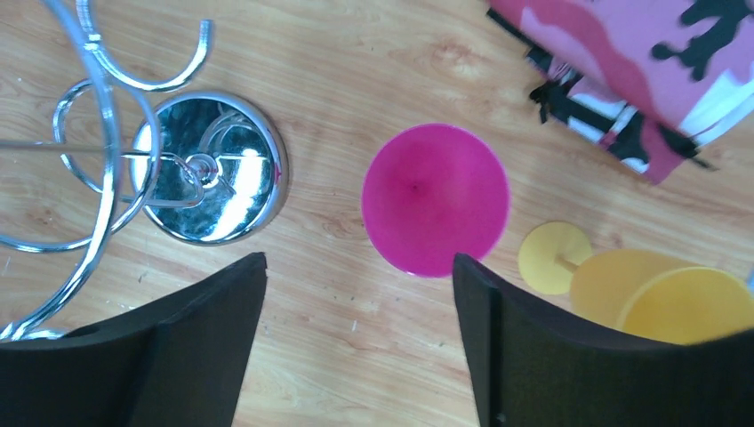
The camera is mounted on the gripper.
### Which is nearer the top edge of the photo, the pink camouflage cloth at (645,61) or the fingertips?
the pink camouflage cloth at (645,61)

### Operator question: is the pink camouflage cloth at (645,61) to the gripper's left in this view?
no

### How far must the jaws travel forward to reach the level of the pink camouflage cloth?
about 8 inches

